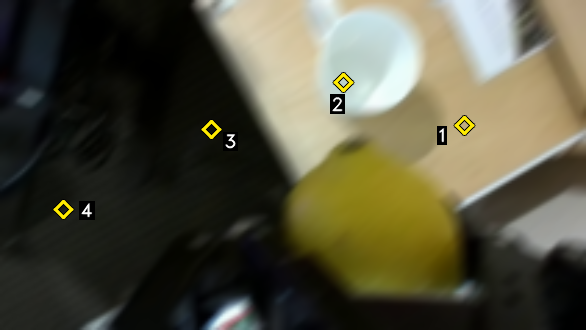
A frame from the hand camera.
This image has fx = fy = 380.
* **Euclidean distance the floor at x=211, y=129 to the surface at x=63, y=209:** 0.507 metres.
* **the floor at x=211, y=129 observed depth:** 1.128 metres.
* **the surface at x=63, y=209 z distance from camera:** 1.127 metres.
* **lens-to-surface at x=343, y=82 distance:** 0.435 metres.
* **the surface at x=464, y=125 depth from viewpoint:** 0.450 metres.
